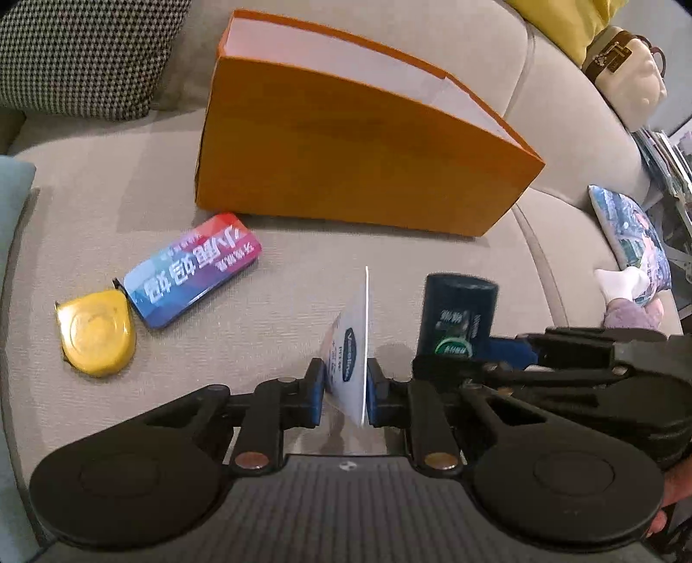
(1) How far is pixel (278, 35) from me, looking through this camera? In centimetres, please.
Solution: 28.1 cm.
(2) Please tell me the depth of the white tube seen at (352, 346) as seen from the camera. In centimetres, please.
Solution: 12.2 cm from the camera.
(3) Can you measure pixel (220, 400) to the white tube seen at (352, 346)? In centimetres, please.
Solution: approx 5.4 cm
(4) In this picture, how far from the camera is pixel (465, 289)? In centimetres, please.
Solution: It's about 14.8 cm away.
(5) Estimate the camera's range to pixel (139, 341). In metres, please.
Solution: Roughly 0.192 m from the viewpoint.
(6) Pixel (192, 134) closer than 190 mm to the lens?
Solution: nope
